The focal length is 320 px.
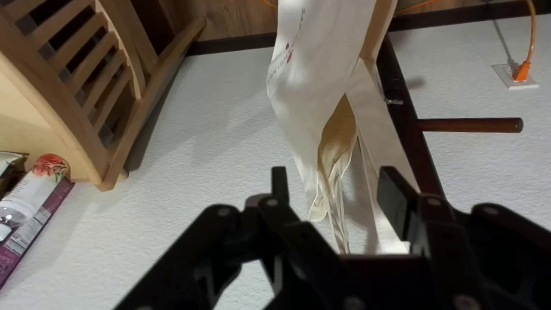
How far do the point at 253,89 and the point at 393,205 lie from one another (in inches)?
36.55

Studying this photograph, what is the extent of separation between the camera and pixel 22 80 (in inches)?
18.74

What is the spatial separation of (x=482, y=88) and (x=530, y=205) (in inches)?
15.32

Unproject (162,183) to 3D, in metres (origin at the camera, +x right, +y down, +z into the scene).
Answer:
(-0.285, 0.069, 0.784)

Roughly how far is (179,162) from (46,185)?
0.292 meters

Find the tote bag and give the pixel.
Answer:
[327, 52]

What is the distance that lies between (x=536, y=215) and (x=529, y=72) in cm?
50.0

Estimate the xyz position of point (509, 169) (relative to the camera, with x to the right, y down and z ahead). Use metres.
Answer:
(0.480, 0.029, 0.656)

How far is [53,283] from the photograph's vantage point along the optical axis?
63.4 centimetres

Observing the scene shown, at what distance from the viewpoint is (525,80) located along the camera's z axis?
0.844 m

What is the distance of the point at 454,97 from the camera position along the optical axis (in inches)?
33.22

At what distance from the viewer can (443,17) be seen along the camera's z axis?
3.795 feet

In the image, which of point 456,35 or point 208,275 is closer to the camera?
point 208,275

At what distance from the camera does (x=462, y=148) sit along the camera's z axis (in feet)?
2.342

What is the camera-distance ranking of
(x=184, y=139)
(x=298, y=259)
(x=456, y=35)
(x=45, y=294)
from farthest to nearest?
(x=456, y=35) → (x=184, y=139) → (x=45, y=294) → (x=298, y=259)

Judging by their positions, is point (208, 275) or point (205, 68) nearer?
point (208, 275)

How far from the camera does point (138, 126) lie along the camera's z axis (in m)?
0.821

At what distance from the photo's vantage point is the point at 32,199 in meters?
0.673
